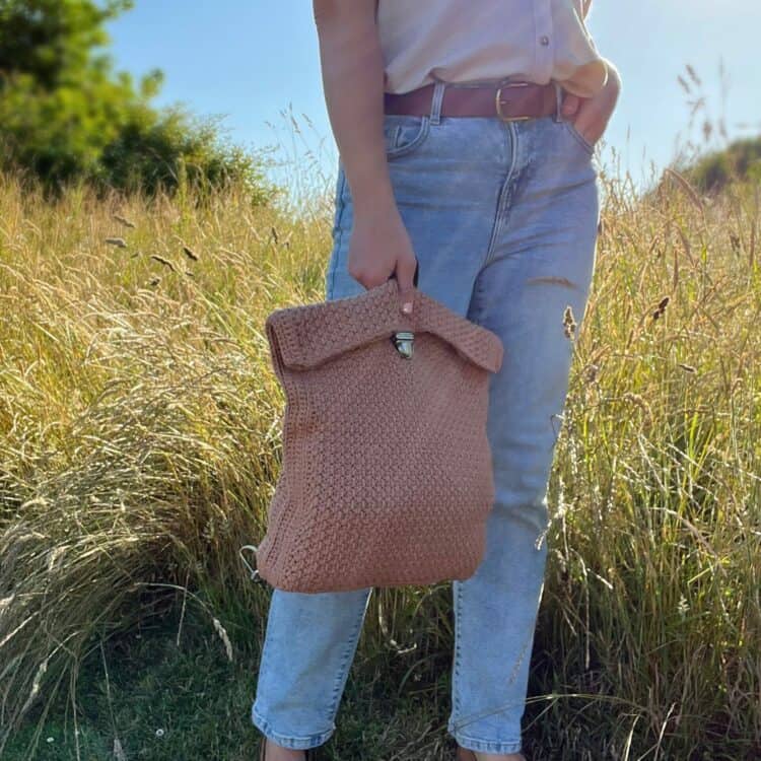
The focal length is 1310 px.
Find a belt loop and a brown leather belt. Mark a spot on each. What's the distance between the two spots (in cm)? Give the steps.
Belt loop: at (436, 100), depth ≈ 179.2 cm
Brown leather belt: at (479, 100), depth ≈ 179.4 cm
Gap across the image ≈ 5.9 cm
Depth gap = 179.4 - 179.2 = 0.2 cm
Straight-line distance = sqrt(gap across the image^2 + depth gap^2) = sqrt(5.9^2 + 0.2^2) = 5.9 cm
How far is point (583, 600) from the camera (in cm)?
232.1
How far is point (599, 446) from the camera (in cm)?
222.0
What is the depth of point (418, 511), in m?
1.716
